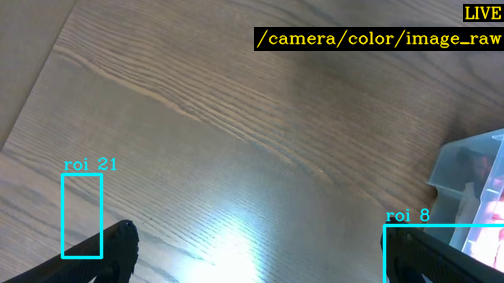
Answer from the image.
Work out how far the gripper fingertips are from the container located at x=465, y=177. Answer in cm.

31.4 cm

